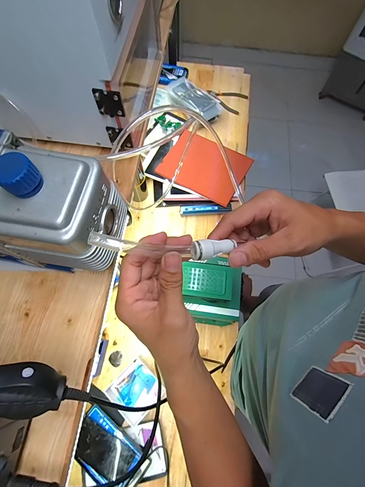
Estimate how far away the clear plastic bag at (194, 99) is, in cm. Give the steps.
Edges: (169, 84), (217, 116)
True span ≈ 20.7 cm
Apparent span = √((217 - 169)² + (116 - 84)²) = 58 px
Focal length ≈ 250 px
Distance from the camera = focal length · true span / apparent span = 250 · 20.7 / 58 = 89.2 cm
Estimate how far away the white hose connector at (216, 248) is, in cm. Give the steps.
Edges: (190, 252), (237, 244)
True span ≈ 4.6 cm
Apparent span = √((237 - 190)² + (252 - 244)²) = 48 px
Distance from the camera = focal length · true span / apparent span = 250 · 4.6 / 48 = 24.0 cm
